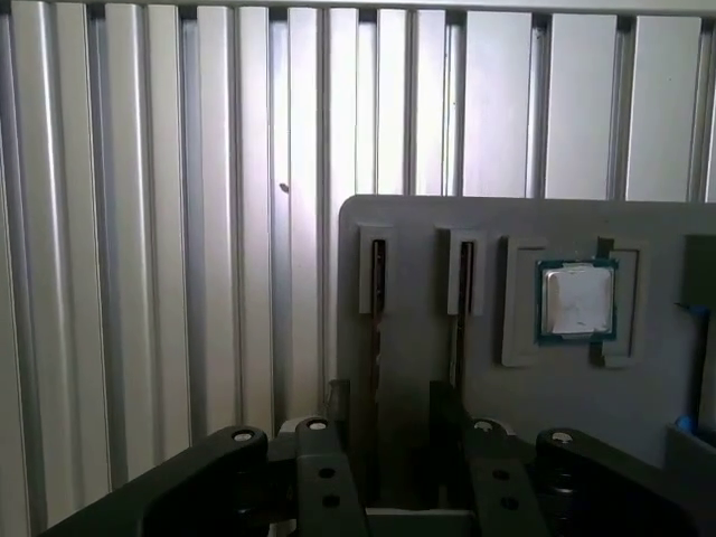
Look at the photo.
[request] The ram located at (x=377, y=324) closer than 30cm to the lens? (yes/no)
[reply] yes
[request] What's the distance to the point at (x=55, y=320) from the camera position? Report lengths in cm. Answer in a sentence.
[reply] From where the picture was taken, the point at (x=55, y=320) is about 20.5cm away.
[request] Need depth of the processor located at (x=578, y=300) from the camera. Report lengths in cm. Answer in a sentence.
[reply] The depth of the processor located at (x=578, y=300) is 19.2cm.
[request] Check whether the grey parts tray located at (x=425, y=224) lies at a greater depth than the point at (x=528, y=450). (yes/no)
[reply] yes
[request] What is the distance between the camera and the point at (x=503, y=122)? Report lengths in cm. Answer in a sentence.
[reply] From the lens, the point at (x=503, y=122) is about 20.3cm away.
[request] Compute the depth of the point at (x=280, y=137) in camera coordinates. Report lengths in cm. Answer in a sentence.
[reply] The point at (x=280, y=137) is at a depth of 20.1cm.
